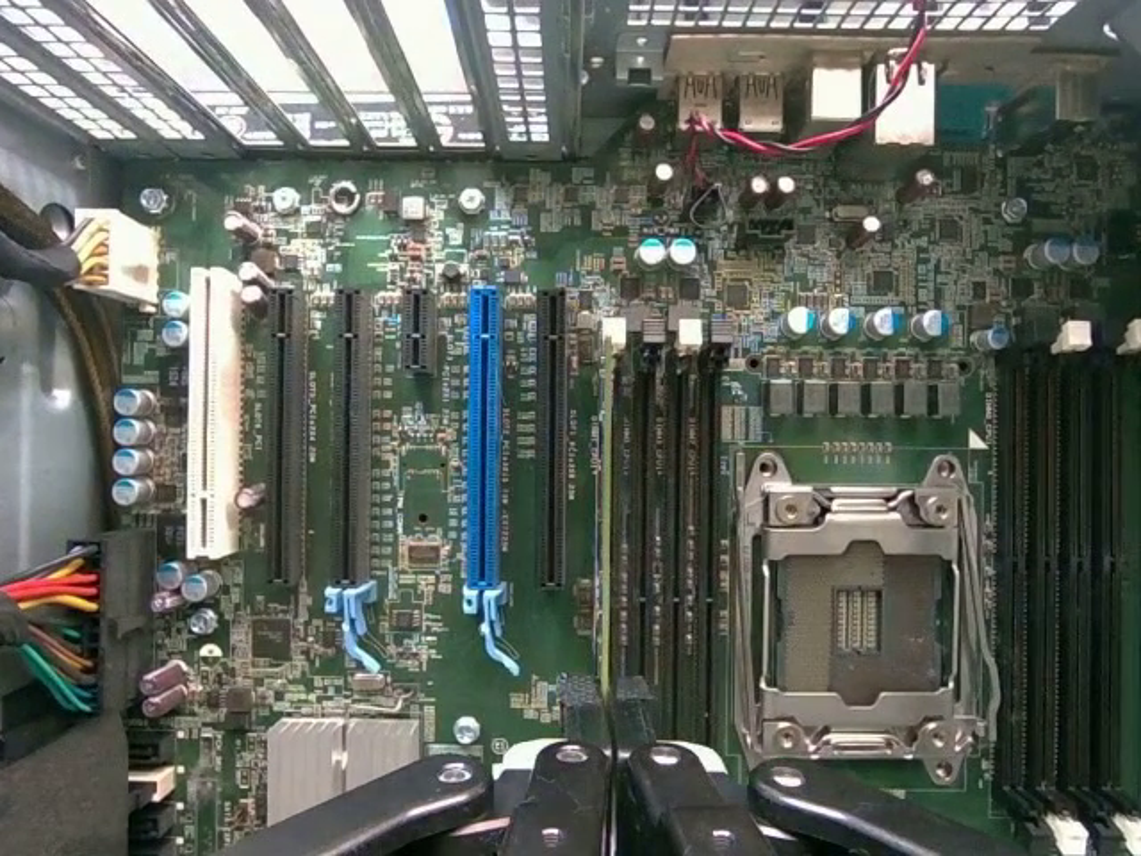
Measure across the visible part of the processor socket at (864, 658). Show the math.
Actual span ≈ 8.4 cm
Endpoints: (863, 758), (866, 485)
Span in pixels = √((866 - 863)² + (758 - 485)²) = 273 px
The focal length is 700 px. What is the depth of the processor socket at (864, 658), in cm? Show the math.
Depth = focal length · actual span / span in pixels = 700 · 8.4 / 273 = 21.5 cm
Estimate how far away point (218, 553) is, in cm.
20.8
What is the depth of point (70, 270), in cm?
17.8
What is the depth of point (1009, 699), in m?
0.216
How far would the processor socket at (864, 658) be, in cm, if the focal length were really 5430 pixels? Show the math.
Depth = focal length · actual span / span in pixels = 5430 · 8.4 / 273 = 167.1 cm
